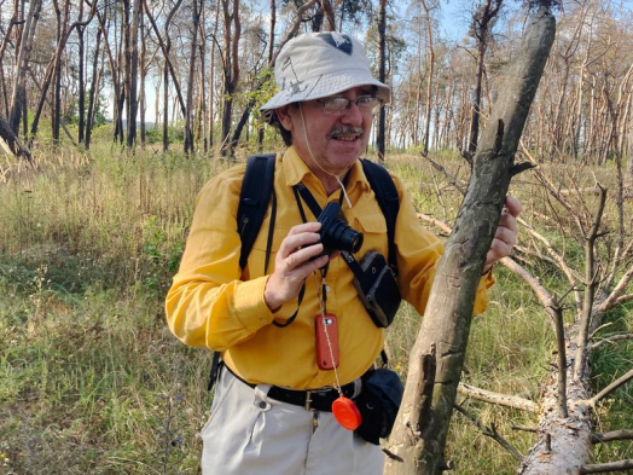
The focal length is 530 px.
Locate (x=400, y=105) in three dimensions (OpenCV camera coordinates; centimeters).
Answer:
(594, -930, 3745)

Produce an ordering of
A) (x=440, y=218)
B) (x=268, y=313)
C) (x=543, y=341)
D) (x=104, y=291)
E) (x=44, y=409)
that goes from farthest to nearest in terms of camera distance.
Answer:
(x=440, y=218) → (x=104, y=291) → (x=543, y=341) → (x=44, y=409) → (x=268, y=313)

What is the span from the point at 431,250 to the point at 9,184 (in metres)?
5.90

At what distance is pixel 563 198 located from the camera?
3518mm

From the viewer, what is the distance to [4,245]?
16.4 ft

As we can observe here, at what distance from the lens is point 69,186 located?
6.12 metres

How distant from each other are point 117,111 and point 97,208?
13.7m

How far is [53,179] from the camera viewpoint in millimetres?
6601

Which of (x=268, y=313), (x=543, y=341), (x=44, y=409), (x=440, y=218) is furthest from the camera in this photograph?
(x=440, y=218)

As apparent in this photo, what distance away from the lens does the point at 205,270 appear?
52.8 inches

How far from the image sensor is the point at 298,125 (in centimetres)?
149

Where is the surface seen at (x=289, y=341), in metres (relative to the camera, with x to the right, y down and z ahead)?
(-0.07, 0.27, 1.38)

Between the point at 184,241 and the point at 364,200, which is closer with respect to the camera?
the point at 364,200

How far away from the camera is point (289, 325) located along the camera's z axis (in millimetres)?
1379

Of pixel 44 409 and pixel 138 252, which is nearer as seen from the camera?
pixel 44 409

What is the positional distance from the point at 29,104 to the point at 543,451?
4031 cm

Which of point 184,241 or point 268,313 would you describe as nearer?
point 268,313

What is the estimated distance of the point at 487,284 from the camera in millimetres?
1454

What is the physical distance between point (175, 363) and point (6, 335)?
4.47 feet

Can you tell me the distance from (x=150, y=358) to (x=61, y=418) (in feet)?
2.07

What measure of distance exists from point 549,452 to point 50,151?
7.77 m

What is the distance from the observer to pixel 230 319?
1226 mm

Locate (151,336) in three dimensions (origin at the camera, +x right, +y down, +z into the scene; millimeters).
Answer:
(-1124, 677, 3707)
